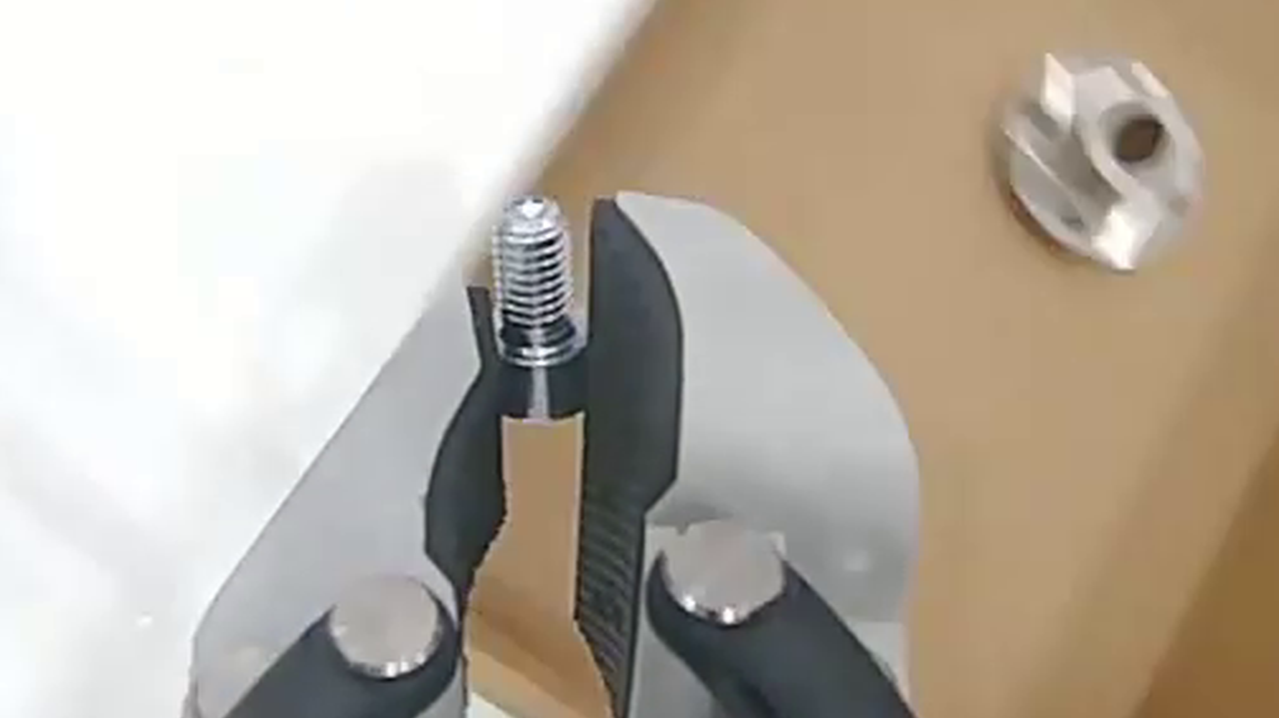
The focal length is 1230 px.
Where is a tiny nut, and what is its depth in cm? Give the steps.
Position in the image: (1102, 156)
Endpoints: (1024, 91), (1186, 223)
Size in pixels = sqrt((1186 - 1024)^2 + (223 - 91)^2) = 209 px
Actual size: about 5.4 cm
Distance = focal length * actual size / size in pixels = 1230 * 5.4 / 209 = 31.8 cm
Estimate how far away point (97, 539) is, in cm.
28.7
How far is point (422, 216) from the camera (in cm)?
30.7
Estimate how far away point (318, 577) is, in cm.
8.9
